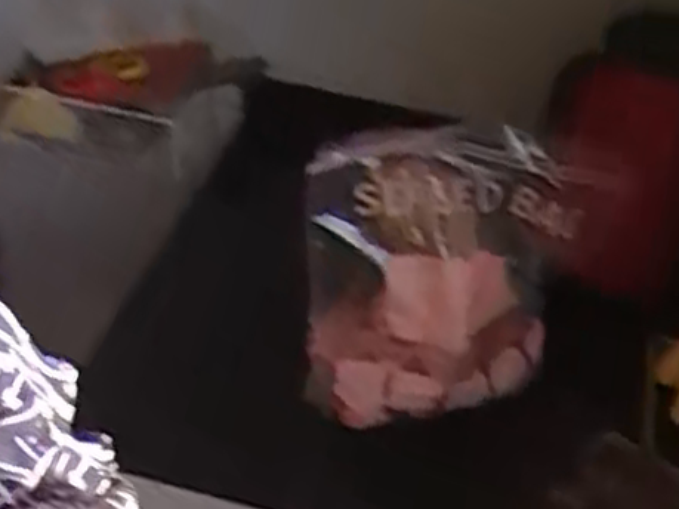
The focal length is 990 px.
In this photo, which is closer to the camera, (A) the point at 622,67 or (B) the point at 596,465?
(B) the point at 596,465

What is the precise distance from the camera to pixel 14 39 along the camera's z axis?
3.795 ft

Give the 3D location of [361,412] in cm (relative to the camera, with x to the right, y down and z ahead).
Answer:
(1.8, 12.5, 78.6)

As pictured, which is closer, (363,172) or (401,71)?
(363,172)

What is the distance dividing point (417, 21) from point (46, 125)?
435 mm

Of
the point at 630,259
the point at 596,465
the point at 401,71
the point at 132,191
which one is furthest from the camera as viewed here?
the point at 401,71

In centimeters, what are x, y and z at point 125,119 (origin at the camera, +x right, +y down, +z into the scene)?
(-23.3, -14.7, 107.7)

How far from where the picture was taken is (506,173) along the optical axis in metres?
0.768

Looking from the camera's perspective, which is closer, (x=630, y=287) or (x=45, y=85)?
(x=630, y=287)

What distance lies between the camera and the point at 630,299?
1.018 metres

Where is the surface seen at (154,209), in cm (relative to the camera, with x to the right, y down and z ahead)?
(-20.7, -5.1, 111.1)

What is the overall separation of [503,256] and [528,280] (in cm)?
6.6

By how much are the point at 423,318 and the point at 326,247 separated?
99 millimetres

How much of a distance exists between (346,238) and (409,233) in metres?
0.049

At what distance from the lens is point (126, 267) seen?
114.7cm

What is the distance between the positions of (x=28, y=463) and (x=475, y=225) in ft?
1.495

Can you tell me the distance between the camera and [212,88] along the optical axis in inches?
44.58

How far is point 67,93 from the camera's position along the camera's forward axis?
3.623 ft

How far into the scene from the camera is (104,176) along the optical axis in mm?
1119

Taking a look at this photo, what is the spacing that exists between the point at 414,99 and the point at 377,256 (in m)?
0.581

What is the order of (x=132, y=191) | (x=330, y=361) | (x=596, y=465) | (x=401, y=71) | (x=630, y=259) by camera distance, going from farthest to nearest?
1. (x=401, y=71)
2. (x=132, y=191)
3. (x=630, y=259)
4. (x=330, y=361)
5. (x=596, y=465)

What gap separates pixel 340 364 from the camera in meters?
0.799

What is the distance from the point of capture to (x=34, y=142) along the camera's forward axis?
3.667 feet
